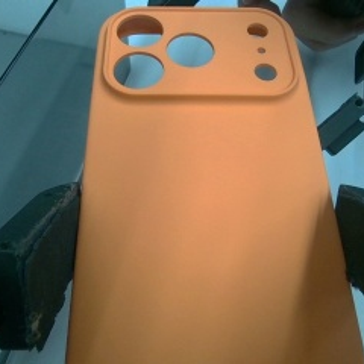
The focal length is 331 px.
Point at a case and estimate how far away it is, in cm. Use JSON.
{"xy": [206, 188], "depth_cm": 9.1}
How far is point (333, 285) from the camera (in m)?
0.081
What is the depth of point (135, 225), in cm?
8.6
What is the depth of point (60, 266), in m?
0.075
